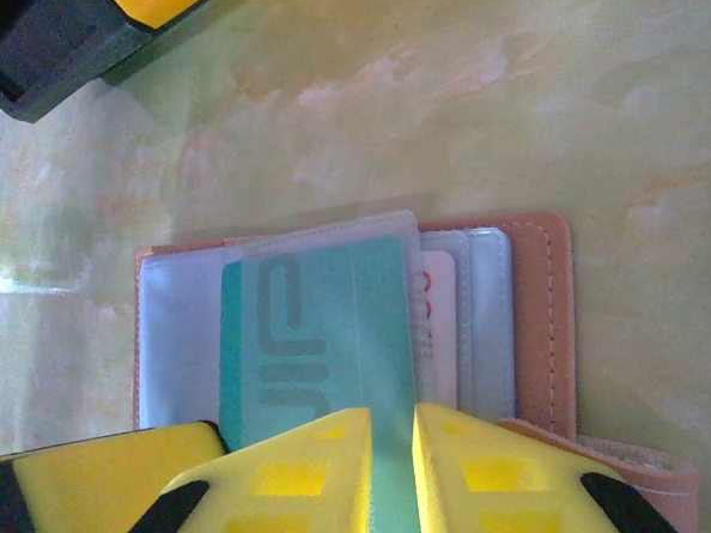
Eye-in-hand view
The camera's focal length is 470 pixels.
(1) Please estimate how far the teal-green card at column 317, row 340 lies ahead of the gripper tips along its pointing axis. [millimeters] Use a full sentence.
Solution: The gripper's remaining advance to be level with the teal-green card at column 317, row 340 is 19 mm.
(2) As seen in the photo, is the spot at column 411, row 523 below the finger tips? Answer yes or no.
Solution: Yes.
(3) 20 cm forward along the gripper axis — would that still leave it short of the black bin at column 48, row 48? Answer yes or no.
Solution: no
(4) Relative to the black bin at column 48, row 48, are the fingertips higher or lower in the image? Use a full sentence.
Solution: The fingertips are lower in the image.
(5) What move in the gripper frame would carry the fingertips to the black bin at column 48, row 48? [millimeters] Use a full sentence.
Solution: In the gripper's frame, the offset from the fingertips to the black bin at column 48, row 48 is 121 mm left, 67 mm up and 108 mm forward.
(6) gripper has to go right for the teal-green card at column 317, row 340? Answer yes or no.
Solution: no
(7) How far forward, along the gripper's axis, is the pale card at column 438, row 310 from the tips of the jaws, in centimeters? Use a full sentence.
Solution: Along the tool axis, the pale card at column 438, row 310 sits beyond the tool tip by 1.0 cm.
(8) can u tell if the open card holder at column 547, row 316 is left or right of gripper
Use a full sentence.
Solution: Relative to my fingers, the open card holder at column 547, row 316 is on my right.
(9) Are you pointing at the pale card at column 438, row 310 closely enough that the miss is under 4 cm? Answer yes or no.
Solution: yes
